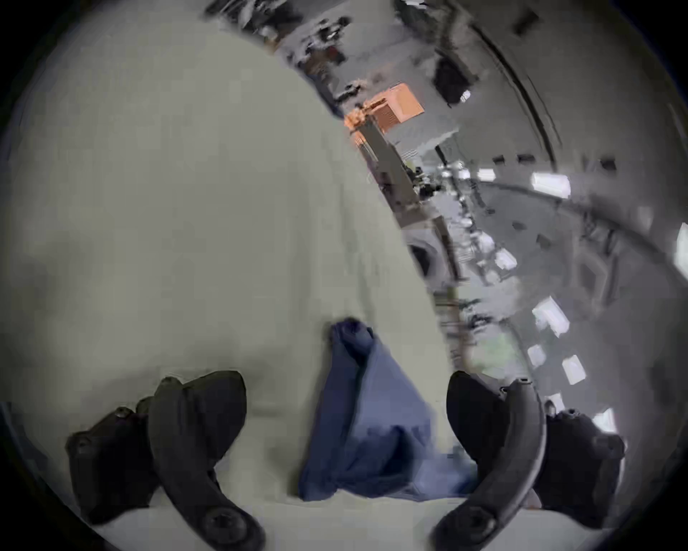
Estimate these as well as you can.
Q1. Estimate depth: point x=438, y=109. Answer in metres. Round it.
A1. 4.19

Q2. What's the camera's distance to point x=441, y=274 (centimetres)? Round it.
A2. 152

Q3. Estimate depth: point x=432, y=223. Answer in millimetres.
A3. 1351

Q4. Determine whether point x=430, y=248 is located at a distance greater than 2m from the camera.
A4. no

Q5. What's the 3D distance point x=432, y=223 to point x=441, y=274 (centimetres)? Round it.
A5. 42

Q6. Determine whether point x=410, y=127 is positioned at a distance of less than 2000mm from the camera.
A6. no

